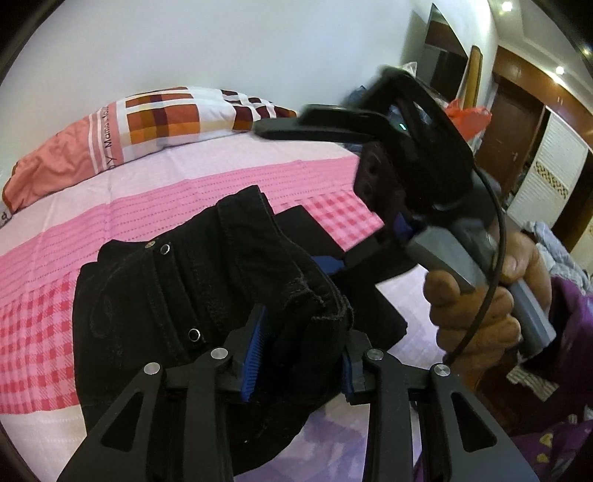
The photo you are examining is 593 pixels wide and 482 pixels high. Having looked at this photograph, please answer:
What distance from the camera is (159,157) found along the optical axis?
0.394 metres

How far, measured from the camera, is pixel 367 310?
0.206 meters

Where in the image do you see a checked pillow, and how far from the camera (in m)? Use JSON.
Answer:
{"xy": [148, 122], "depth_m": 0.346}

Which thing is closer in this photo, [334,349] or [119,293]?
[334,349]

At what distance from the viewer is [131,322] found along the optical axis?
0.359 ft

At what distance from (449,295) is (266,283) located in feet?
0.343

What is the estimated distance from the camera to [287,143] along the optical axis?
1.750 feet

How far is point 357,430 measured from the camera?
0.440ft

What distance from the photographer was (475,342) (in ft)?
0.315

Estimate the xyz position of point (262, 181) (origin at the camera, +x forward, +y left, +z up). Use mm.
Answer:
(376, 58, 116)

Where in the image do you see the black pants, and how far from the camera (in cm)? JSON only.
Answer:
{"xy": [178, 297], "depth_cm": 11.8}

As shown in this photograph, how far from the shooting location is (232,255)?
0.127 metres

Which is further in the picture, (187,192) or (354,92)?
(354,92)

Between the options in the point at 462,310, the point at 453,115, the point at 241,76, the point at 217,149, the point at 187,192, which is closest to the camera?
the point at 462,310

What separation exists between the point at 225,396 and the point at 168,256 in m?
0.101

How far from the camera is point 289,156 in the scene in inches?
18.77

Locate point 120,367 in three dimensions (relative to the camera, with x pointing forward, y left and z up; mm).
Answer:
(91, 106, -70)

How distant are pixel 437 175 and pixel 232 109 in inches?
21.62

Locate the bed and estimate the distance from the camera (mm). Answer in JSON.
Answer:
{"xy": [222, 181], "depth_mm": 358}

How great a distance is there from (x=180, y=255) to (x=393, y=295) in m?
0.232
